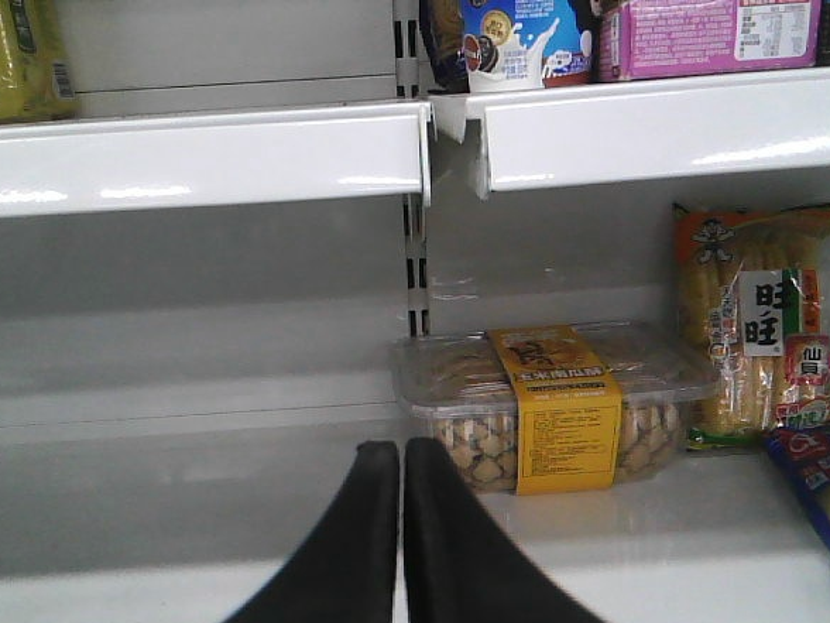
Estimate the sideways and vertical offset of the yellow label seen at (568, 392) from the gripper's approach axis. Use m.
Move 0.124 meters right and 0.158 meters down.
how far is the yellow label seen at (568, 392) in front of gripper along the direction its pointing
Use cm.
Roughly 34.0 centimeters.
